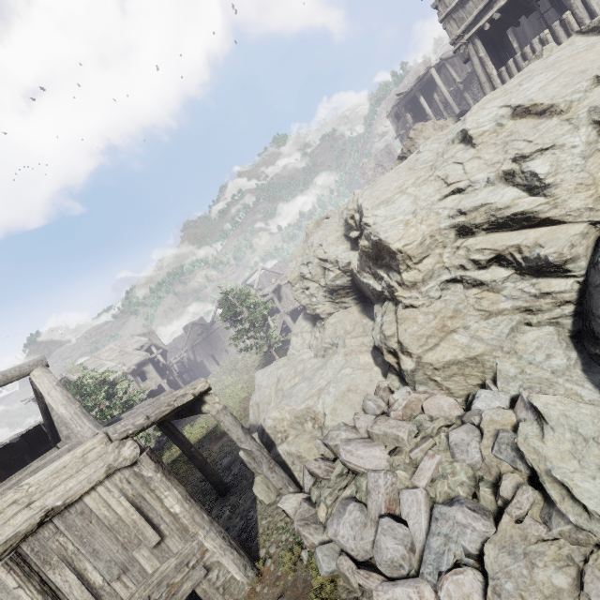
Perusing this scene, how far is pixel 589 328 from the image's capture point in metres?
5.65

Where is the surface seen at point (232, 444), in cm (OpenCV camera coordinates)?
(-358, 762, 1579)

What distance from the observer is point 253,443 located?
26.8 ft

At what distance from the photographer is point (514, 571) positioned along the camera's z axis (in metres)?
3.97

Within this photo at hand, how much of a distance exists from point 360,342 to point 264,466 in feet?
18.1

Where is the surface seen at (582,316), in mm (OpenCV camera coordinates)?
(5546, 322, 5887)

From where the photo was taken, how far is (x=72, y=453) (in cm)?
593

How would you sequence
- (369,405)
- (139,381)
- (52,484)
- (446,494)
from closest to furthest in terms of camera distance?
1. (446,494)
2. (52,484)
3. (369,405)
4. (139,381)

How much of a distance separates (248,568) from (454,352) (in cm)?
692

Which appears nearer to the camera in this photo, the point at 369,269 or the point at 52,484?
the point at 52,484

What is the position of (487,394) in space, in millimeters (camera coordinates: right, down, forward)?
(3882, 1956, 6227)

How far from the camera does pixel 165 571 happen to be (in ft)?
19.9

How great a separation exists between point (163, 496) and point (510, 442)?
22.8ft

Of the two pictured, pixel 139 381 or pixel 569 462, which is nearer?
pixel 569 462

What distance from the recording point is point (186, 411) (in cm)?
866

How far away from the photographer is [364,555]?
5.38m

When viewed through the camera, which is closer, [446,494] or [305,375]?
[446,494]

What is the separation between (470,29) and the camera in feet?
39.0

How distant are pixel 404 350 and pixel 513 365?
2254 mm

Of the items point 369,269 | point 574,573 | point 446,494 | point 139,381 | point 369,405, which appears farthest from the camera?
point 139,381

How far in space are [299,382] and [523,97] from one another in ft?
35.3

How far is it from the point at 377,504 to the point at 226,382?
2916 cm

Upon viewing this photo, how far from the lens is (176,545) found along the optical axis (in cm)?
636
